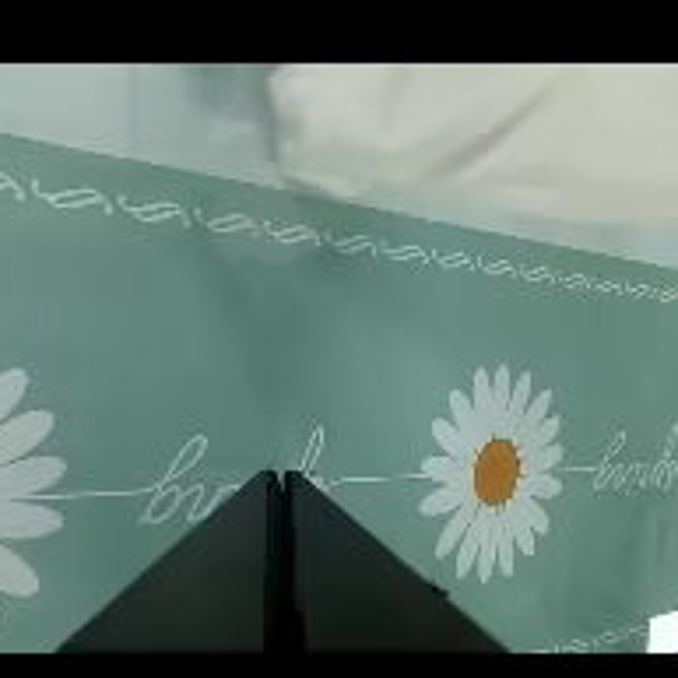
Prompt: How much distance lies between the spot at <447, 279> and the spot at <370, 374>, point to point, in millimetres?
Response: approx. 74 mm

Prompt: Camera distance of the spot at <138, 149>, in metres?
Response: approx. 0.340 m

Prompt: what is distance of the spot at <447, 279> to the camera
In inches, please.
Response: approx. 18.0 in

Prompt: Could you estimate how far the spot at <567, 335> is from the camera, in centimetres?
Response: approx. 52.5 cm

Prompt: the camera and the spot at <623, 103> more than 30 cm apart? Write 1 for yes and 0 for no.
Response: 1

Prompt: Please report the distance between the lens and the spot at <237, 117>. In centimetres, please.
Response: approx. 36.9 cm

